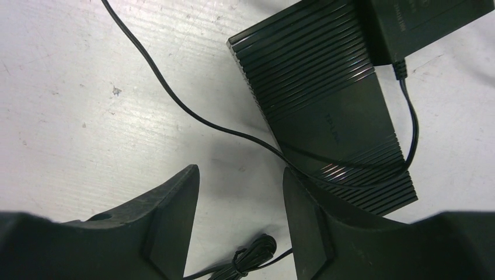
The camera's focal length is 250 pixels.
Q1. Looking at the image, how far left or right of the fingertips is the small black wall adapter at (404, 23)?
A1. Just about 80 mm right.

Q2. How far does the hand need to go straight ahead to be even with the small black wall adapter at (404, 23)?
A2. 38 mm forward.

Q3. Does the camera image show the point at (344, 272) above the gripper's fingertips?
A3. No.

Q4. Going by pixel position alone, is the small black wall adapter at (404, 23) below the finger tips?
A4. No.

